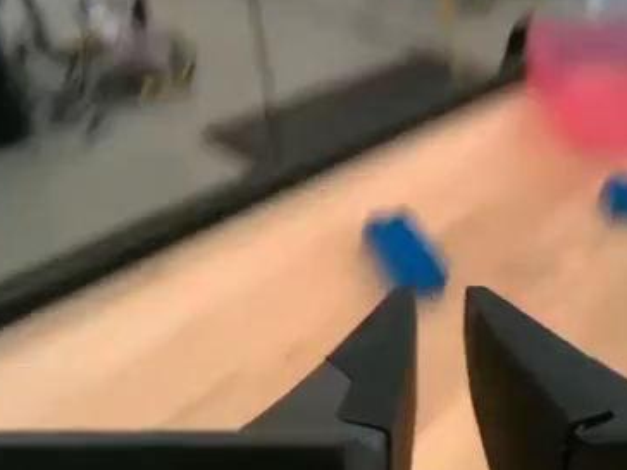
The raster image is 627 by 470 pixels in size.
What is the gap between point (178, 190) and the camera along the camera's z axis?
6.483ft

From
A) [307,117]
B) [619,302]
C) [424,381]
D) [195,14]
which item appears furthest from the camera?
[195,14]

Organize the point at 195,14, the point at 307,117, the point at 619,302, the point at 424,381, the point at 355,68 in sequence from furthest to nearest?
the point at 195,14 → the point at 355,68 → the point at 307,117 → the point at 619,302 → the point at 424,381

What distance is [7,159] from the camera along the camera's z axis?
217.2cm

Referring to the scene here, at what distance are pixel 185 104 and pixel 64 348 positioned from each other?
2318mm

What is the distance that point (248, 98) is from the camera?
2.549 meters

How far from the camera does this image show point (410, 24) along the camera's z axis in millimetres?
3332

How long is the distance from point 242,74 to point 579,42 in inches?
92.21

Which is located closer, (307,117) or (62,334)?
(62,334)

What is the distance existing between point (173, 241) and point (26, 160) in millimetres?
2018

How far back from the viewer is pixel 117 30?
283.4 centimetres

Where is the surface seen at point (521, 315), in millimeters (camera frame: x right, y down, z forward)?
(32, 13, 84)

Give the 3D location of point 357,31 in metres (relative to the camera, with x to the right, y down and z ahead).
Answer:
(0.261, -1.189, 3.220)

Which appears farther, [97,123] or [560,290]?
[97,123]

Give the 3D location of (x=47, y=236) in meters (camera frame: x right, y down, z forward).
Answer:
(-0.787, 0.003, 1.799)

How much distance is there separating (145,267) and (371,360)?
1.049 ft

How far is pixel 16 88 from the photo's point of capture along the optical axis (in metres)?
2.229

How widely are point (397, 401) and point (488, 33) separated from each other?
11.639 ft

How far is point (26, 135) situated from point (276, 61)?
3.933 ft

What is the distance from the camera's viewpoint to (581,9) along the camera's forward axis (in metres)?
3.590

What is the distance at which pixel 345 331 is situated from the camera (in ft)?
1.052

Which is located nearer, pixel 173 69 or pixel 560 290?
pixel 560 290

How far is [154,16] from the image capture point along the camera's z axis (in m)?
3.425
